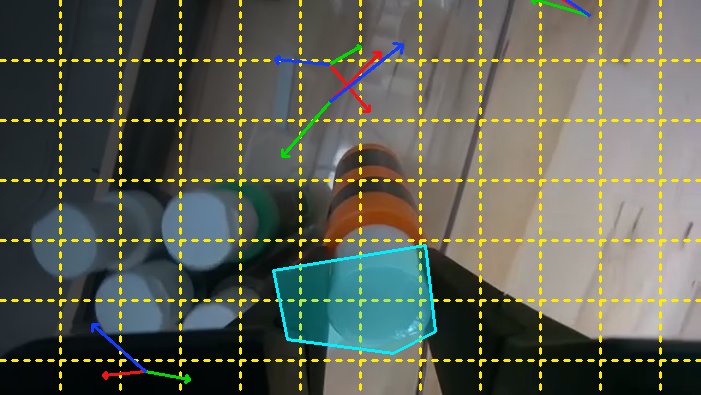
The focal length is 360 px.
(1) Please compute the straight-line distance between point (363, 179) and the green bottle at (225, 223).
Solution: Roughly 1.9 in.
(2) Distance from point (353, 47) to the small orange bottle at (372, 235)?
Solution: It's about 6.2 in.
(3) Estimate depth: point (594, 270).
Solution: Looks like 7.9 in.
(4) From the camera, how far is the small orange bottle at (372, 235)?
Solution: I'd say 3.6 in.
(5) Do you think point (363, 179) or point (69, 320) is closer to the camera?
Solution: Looks like point (363, 179).
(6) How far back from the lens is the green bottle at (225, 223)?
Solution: Close to 4.6 in.
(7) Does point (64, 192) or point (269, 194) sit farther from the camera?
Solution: That would be point (64, 192).
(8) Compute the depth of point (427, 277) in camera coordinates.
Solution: It's roughly 3.8 in from the lens.
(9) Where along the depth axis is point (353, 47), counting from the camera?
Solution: The depth is 8.4 in.
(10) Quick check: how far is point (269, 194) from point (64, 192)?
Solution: Approximately 7.4 in.
